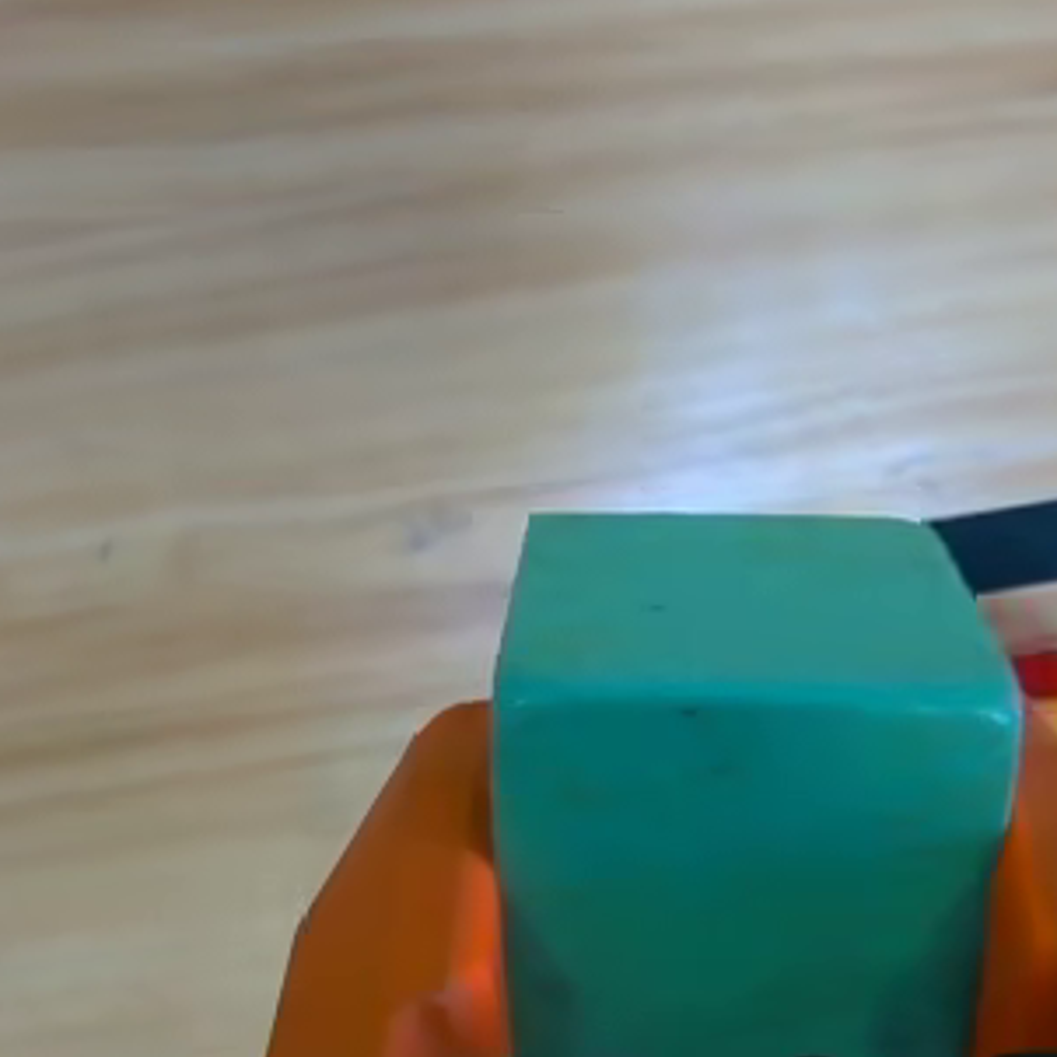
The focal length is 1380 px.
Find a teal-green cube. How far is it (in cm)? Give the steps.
Position in the image: (754, 708)
Edges: (495, 805), (1009, 805)
Span in pixels = 1009 - 495 = 514 px
Real span ~ 4.1 cm
Depth = focal length * real span / span in pixels = 1380 * 4.1 / 514 = 11.0 cm
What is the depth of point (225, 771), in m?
0.322
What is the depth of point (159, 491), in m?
0.300
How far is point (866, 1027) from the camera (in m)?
0.119
